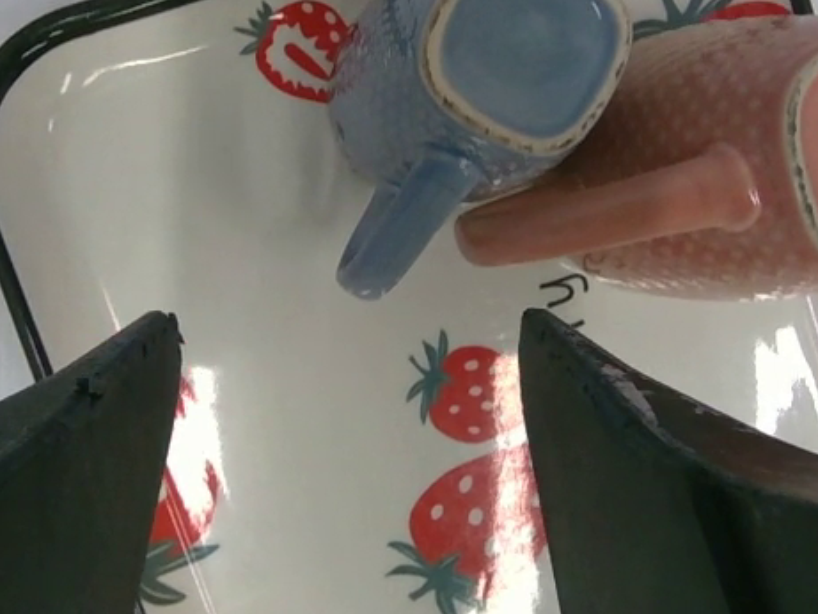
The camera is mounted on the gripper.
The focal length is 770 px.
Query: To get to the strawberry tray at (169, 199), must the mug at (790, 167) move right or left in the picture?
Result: left
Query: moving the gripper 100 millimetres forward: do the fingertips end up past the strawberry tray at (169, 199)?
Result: yes
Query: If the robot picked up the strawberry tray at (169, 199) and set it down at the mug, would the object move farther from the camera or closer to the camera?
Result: closer
